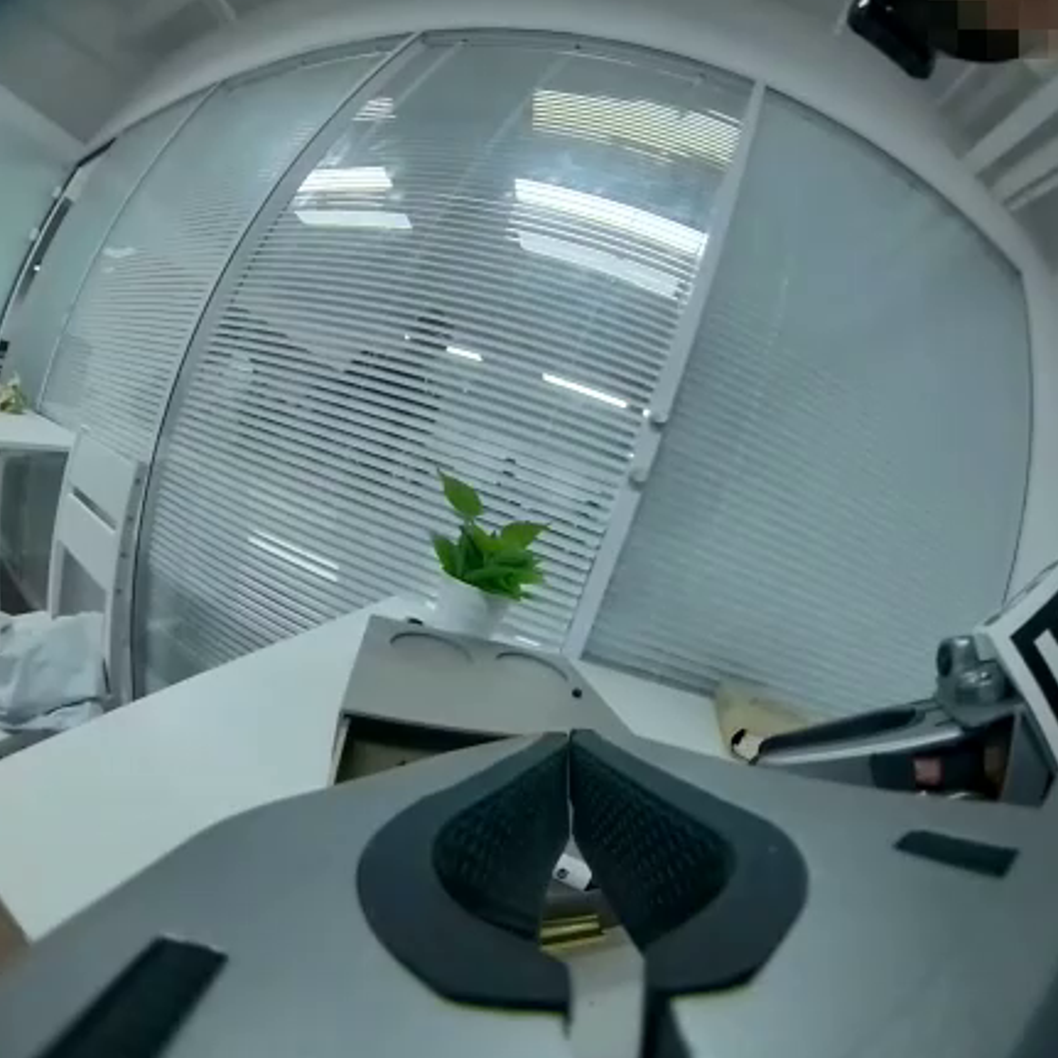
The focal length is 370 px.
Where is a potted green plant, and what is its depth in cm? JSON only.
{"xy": [487, 568], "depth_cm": 46.1}
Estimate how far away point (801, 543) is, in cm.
63.5
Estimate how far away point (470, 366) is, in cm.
60.0
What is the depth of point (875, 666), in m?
0.66
